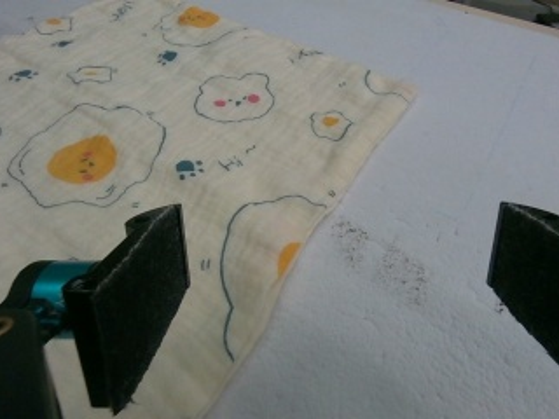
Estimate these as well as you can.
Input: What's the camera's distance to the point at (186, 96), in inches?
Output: 9.7 in, roughly.
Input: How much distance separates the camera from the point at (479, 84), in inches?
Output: It's 10.2 in away.
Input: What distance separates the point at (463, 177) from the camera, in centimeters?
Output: Depth: 19.8 cm.
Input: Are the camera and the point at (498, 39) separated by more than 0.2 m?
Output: Yes.
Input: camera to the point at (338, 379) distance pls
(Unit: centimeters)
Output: Estimated at 13.2 cm.
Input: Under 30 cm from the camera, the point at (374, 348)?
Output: Yes.
